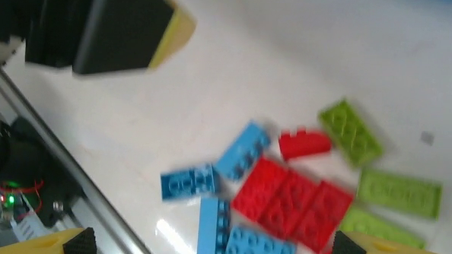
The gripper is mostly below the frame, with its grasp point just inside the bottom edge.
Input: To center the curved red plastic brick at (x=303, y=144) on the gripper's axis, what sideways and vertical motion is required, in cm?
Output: Right: 8.7 centimetres, down: 6.3 centimetres
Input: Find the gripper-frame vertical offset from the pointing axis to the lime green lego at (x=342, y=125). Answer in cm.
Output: Down: 4.8 centimetres
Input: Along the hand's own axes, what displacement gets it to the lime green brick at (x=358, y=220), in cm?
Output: Right: 13.2 centimetres, down: 11.7 centimetres, forward: 14.0 centimetres
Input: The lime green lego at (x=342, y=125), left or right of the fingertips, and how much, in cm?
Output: Right: 12.6 centimetres
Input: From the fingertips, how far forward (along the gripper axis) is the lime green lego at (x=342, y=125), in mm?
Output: 197 millimetres
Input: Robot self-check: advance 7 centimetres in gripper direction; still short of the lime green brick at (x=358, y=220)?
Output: Yes
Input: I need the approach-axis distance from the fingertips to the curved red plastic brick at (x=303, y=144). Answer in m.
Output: 0.186 metres
